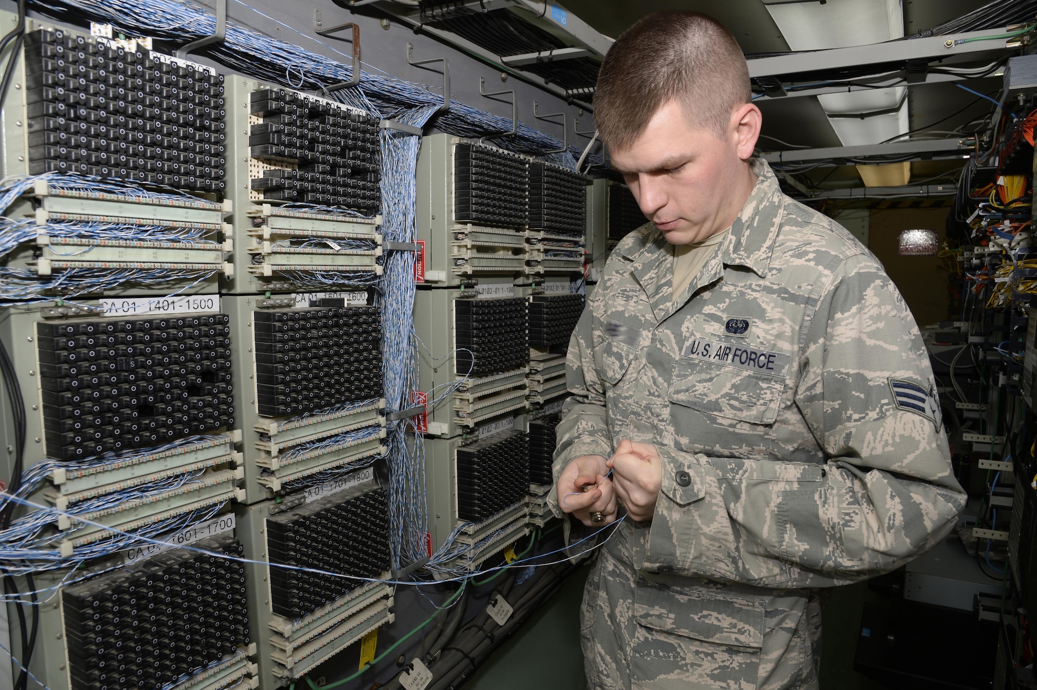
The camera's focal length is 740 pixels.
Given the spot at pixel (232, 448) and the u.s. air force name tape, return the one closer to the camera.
u.s. air force name tape

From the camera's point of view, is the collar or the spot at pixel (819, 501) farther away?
collar

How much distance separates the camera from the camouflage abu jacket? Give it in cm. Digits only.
78.5

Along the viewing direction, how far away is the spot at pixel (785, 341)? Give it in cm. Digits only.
77.3

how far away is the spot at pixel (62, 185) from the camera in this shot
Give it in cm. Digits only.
83.7

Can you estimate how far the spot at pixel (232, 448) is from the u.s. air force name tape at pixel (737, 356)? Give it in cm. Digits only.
71.5

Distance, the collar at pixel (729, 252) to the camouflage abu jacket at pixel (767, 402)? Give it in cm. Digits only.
17.2

